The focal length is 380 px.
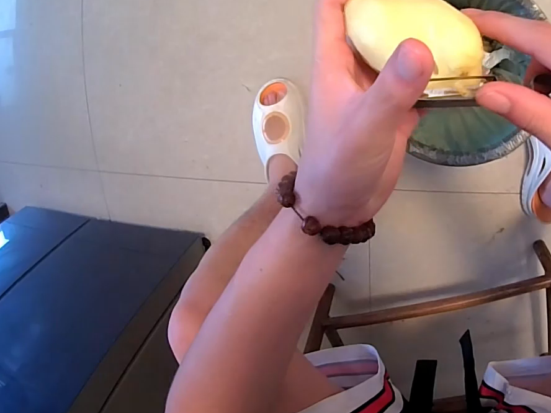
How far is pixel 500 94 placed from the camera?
0.146 metres

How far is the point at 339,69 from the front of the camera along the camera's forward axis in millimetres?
199

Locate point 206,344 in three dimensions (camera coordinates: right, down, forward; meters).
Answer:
(-0.057, 0.100, 0.269)

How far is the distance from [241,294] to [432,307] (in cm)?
61.4

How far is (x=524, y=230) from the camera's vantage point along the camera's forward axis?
72.9 cm

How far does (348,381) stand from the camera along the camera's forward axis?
545 millimetres

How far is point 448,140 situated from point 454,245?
1.313 feet

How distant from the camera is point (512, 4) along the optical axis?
1.204 ft

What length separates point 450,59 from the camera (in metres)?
0.156

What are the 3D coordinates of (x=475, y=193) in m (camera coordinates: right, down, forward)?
(0.425, -0.024, 0.735)

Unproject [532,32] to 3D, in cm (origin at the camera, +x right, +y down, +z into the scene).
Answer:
(11.7, -8.3, 13.6)

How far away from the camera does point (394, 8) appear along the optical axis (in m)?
0.169

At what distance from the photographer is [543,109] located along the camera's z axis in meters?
0.140

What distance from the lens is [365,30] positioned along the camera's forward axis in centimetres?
18.1
